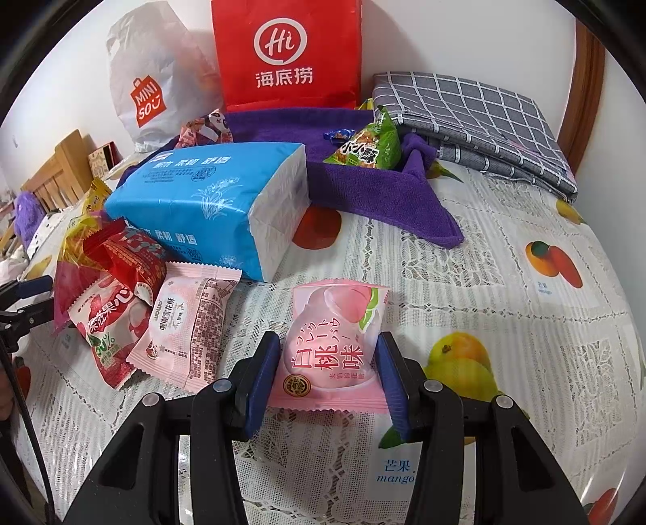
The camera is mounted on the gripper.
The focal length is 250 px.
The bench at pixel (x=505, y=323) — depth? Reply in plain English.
In camera coordinates, the bench at pixel (x=505, y=323) has a depth of 12.7 cm.
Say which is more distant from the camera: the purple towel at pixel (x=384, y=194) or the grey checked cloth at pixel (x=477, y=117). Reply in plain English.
For the purple towel at pixel (x=384, y=194) versus the grey checked cloth at pixel (x=477, y=117), the deeper object is the grey checked cloth.
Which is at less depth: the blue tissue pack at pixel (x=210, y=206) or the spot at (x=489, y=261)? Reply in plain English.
Checking the blue tissue pack at pixel (x=210, y=206) against the spot at (x=489, y=261), the one with less depth is the blue tissue pack at pixel (x=210, y=206).
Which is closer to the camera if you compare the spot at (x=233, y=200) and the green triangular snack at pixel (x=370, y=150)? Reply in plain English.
Between the spot at (x=233, y=200) and the green triangular snack at pixel (x=370, y=150), the lens is nearest to the spot at (x=233, y=200).
